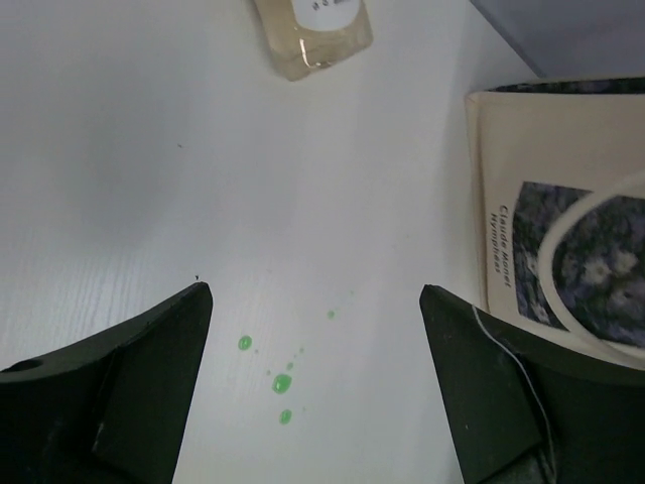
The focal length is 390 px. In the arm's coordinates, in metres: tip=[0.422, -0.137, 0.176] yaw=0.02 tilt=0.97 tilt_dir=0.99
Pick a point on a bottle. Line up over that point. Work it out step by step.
Bottle: pixel (312, 34)
Where the gripper would land: (170, 249)
Error right in the image ≈ 0.091 m
Error up in the image ≈ 0.154 m
Image right, in the arm's axes = (cos(yaw), sin(yaw)) = (cos(0.02), sin(0.02)) = (1.000, 0.020)
Image up, in the arm's axes = (-sin(yaw), cos(yaw)) = (-0.020, 1.000)
Move = error right · image right + error up · image up = 0.091 · (1.000, 0.020) + 0.154 · (-0.020, 1.000) = (0.088, 0.156) m
New position = tip + move = (0.422, -0.137) + (0.088, 0.156) = (0.510, 0.019) m
Length of the move = √(0.088² + 0.156²) = 0.179 m
Lined up before moving (within 0.02 m)? 0.179 ≥ 0.02, so no
